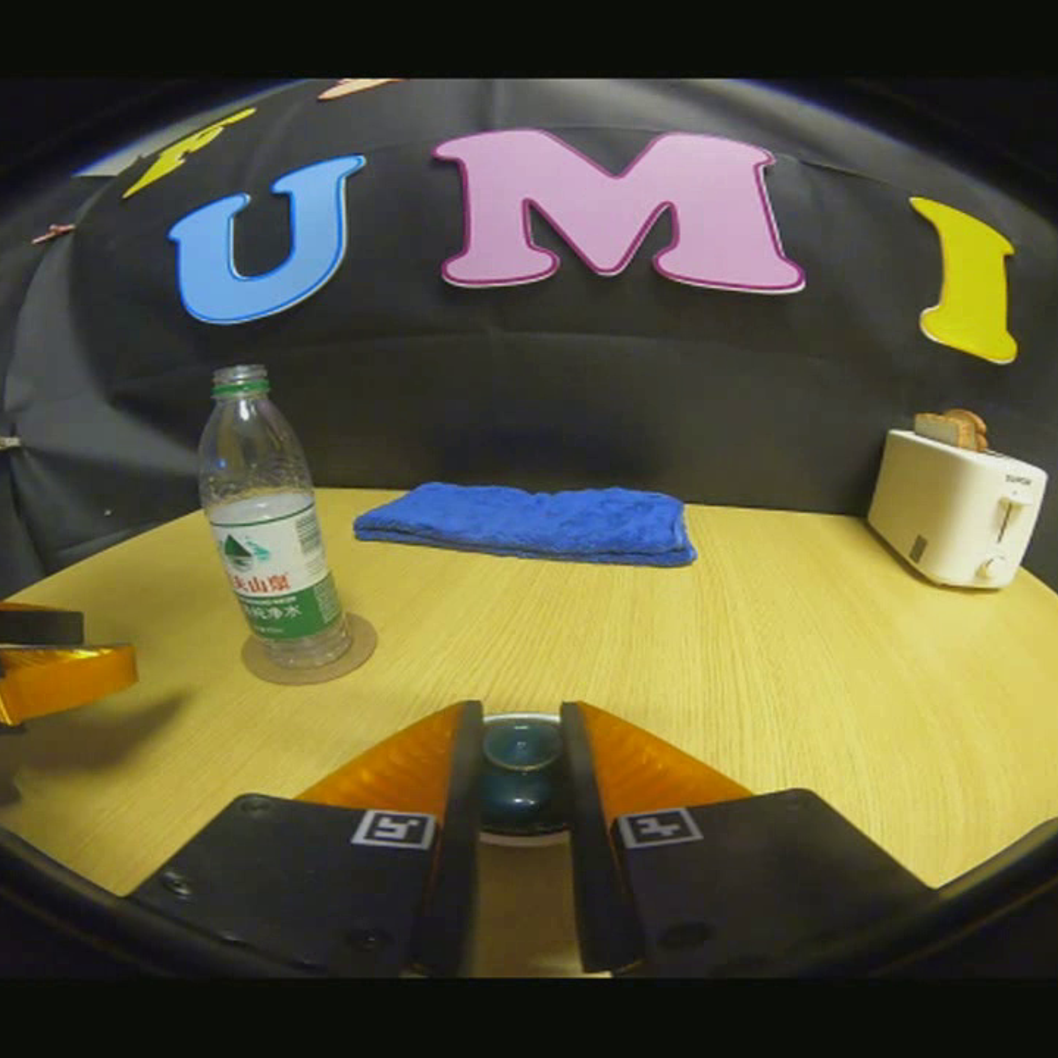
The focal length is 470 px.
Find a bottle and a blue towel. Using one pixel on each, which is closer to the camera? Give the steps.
Bottle: pixel (257, 482), depth ≈ 21.6 cm
Blue towel: pixel (597, 523), depth ≈ 49.3 cm
Compare the depths: 21.6 < 49.3
Answer: bottle
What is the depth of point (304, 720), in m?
0.236
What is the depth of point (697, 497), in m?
0.575
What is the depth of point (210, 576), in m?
0.416
